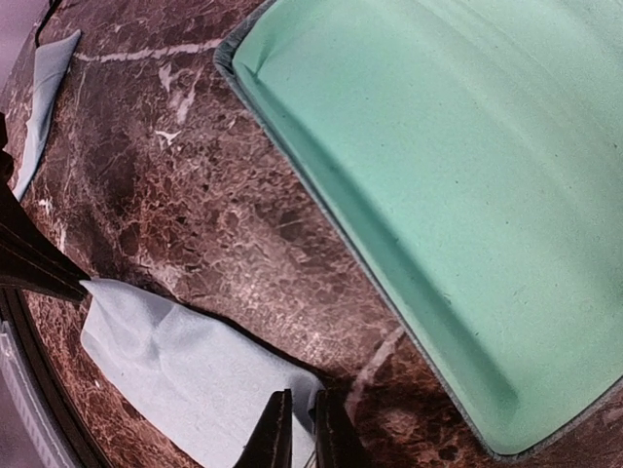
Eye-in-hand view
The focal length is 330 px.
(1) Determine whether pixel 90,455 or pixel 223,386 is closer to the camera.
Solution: Pixel 223,386, it seems.
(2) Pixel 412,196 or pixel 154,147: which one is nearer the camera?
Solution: The nearer one is pixel 412,196.
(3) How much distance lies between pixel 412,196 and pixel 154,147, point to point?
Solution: Estimated: 11.6 cm.
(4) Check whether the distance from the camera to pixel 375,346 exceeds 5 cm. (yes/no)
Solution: Yes
